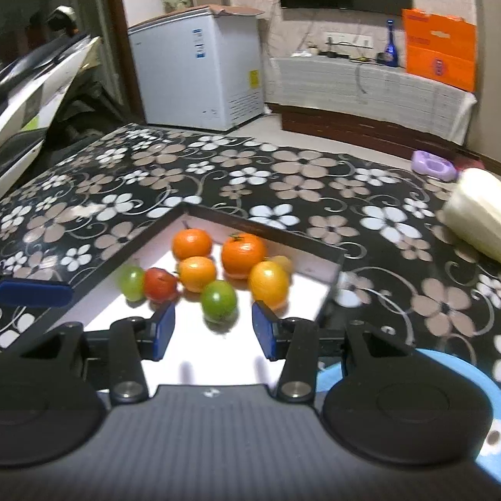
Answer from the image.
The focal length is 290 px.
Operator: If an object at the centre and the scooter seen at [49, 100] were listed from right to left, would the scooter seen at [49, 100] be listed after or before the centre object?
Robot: after
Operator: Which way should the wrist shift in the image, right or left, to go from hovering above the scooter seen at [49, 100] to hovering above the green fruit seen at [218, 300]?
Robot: right
